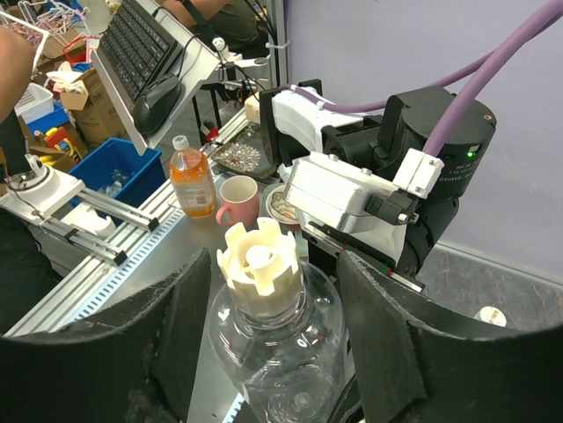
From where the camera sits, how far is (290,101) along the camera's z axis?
0.45m

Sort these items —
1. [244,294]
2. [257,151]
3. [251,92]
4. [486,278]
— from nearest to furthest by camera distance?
1. [244,294]
2. [486,278]
3. [257,151]
4. [251,92]

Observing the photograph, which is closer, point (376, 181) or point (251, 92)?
point (376, 181)

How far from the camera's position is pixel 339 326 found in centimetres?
15.9

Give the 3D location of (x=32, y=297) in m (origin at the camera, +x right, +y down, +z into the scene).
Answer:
(-0.578, 0.199, 0.796)

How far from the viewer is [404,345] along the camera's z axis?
7.1 centimetres

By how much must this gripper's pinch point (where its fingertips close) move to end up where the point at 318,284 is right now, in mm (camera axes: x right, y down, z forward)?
(20, 14, 18)

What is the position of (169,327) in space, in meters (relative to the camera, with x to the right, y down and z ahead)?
(-0.028, 0.029, 0.087)

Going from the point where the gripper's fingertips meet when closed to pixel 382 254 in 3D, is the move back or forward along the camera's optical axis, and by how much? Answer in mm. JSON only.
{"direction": "forward", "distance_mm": 47}

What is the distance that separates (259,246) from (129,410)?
2.87 inches

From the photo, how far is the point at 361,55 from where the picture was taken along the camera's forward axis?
1.996 ft

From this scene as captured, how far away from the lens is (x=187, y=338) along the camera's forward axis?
105mm

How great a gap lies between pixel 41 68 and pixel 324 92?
2.93 meters

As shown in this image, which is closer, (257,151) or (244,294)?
(244,294)

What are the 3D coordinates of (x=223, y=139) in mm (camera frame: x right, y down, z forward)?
(-169, -215, 1020)

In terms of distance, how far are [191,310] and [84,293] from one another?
730 mm

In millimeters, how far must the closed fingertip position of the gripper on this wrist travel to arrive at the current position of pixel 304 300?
21

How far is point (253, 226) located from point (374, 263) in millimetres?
624

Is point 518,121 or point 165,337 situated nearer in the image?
point 165,337

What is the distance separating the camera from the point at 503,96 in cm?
54.1

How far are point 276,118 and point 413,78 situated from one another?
0.903ft

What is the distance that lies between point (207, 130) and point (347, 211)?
90.6 centimetres

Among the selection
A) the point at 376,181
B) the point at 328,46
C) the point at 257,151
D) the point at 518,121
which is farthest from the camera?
the point at 257,151

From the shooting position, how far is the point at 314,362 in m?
0.15

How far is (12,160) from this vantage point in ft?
2.61

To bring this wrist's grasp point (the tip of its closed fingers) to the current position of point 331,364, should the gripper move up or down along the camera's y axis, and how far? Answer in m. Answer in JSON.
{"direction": "down", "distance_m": 0.049}

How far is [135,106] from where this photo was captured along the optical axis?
53.9cm
